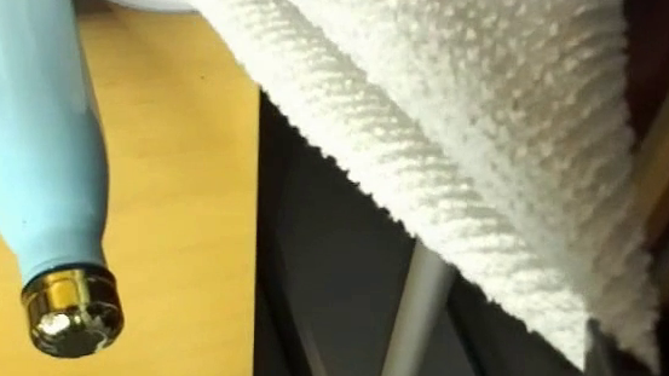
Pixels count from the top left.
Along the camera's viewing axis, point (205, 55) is 0.689 m out.
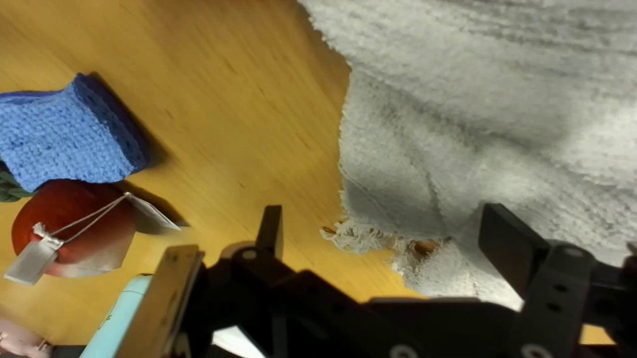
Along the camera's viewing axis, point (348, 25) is 0.129 m out.
